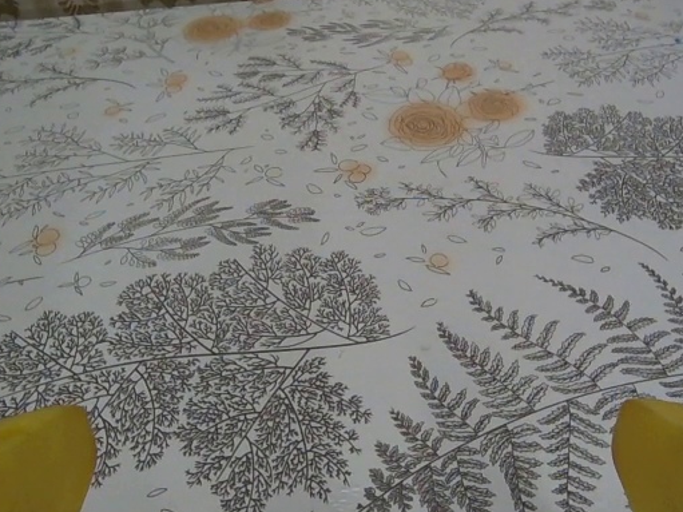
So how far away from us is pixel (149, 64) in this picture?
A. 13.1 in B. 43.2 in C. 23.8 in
A. 13.1 in
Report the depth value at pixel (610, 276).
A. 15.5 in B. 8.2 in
B. 8.2 in
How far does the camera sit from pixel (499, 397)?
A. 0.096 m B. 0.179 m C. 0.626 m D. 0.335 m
B. 0.179 m
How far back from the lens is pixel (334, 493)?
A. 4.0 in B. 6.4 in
B. 6.4 in
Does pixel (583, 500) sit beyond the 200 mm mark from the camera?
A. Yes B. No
B. No
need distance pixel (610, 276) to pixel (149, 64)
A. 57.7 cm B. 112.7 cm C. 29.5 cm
C. 29.5 cm
